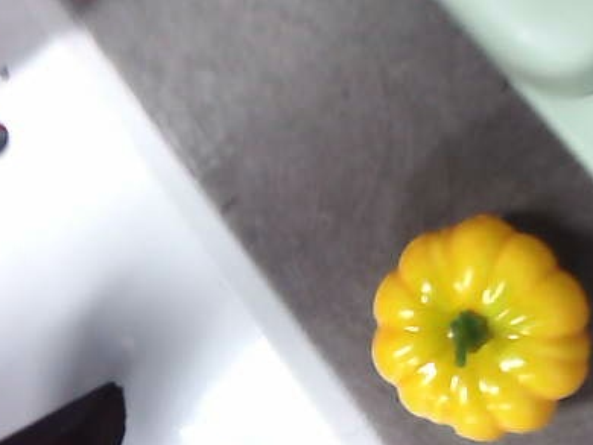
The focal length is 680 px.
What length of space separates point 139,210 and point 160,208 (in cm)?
1.3

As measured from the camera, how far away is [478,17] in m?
0.199

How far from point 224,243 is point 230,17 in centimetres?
10.9

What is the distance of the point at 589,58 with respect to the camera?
0.185 metres

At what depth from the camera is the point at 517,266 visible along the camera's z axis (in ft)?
0.757

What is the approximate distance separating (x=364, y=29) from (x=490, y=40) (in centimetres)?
11.4

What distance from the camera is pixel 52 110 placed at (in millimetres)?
391

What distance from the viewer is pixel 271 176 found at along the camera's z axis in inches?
12.89

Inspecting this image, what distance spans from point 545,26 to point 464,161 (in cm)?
10.2

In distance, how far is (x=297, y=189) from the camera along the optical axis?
12.64 inches

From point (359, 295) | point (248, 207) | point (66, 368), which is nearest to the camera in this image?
point (359, 295)

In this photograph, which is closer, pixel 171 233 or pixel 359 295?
pixel 359 295

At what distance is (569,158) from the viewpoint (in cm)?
26.6

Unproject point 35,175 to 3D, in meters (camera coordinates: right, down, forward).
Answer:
(-0.140, -0.025, 0.395)

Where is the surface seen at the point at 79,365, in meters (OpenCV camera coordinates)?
(-0.114, 0.076, 0.379)

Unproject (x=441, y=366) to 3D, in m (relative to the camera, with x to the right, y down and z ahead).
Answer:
(0.052, 0.052, 0.240)

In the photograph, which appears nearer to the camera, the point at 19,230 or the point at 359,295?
the point at 359,295

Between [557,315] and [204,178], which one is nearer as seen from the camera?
[557,315]

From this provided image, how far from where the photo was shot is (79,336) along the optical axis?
0.379m

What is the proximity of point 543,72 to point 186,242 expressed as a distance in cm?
20.7

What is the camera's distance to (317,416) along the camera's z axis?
0.314m

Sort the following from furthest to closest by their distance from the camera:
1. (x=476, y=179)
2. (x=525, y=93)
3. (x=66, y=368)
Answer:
(x=66, y=368), (x=476, y=179), (x=525, y=93)

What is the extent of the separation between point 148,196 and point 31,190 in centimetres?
7.8
